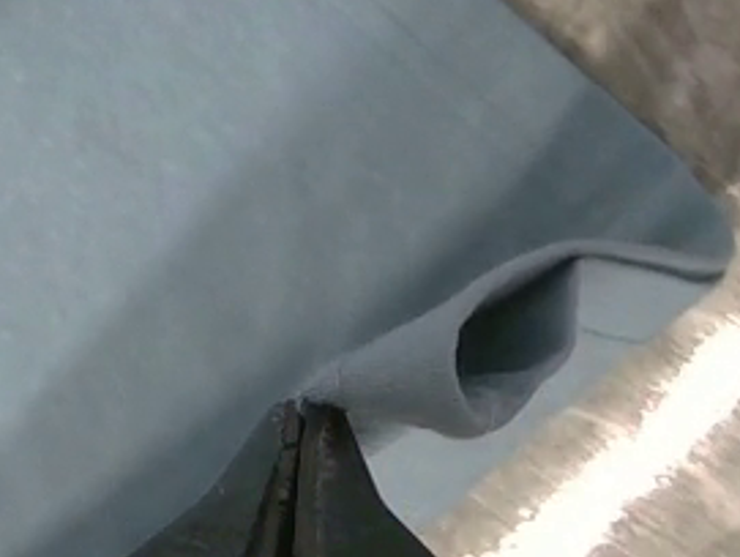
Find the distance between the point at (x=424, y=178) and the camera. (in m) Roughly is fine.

Its depth is about 0.23 meters.

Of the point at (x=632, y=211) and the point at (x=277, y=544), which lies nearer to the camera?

The point at (x=277, y=544), I think.

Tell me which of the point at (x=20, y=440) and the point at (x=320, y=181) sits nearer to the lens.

The point at (x=320, y=181), by the look of it.

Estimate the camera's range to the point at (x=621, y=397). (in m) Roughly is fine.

Roughly 0.23 meters.

